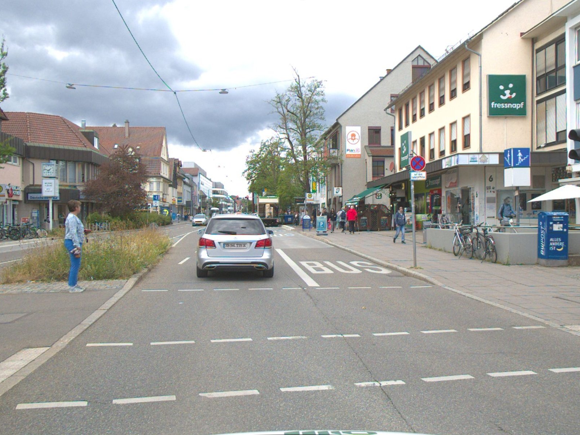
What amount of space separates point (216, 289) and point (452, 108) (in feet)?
85.7

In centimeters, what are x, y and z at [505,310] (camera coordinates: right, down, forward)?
(348, 144, 940)

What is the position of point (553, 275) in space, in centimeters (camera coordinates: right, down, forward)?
(638, 134, 1406)

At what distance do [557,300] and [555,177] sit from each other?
834 inches

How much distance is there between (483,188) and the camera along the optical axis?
29.4m

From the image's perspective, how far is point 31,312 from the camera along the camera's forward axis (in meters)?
8.75

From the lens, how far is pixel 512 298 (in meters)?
10.6

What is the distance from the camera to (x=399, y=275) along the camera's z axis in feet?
47.9

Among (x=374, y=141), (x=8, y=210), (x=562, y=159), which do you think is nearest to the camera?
(x=562, y=159)

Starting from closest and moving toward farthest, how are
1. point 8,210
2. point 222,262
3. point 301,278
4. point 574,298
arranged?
point 574,298, point 222,262, point 301,278, point 8,210

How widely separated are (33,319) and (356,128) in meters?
52.6

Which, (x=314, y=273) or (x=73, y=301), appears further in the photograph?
(x=314, y=273)

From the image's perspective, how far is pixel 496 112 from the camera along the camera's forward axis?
2938 centimetres

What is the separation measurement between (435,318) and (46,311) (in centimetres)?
581

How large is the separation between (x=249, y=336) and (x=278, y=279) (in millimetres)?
6497

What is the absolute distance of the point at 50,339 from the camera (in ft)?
22.1

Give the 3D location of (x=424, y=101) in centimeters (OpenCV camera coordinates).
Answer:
(915, -752, 3959)

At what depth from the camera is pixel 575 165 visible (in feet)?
84.8

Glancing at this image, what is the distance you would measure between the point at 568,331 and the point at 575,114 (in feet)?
70.4

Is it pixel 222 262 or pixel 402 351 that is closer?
pixel 402 351

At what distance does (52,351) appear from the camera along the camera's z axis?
20.8ft

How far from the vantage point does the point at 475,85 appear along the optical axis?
3070 cm

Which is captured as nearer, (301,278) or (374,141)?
(301,278)
